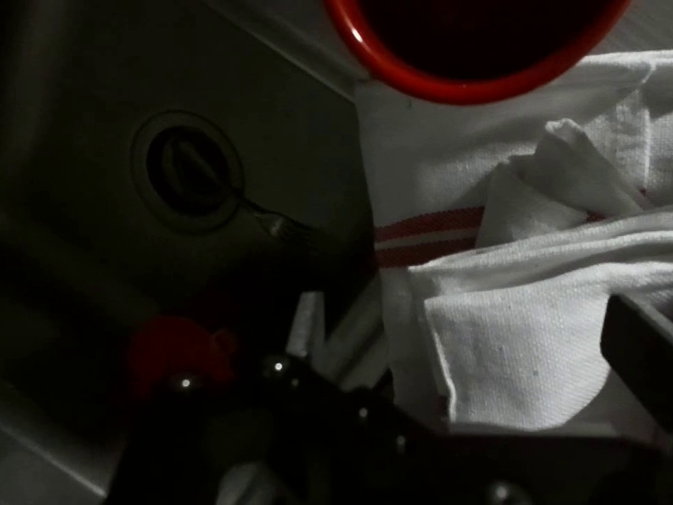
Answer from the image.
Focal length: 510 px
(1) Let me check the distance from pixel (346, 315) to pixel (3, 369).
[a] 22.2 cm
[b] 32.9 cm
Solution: b
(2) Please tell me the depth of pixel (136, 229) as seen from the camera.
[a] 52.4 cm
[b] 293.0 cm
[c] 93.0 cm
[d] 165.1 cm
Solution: a
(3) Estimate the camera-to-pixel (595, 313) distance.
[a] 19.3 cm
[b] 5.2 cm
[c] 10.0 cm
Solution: a
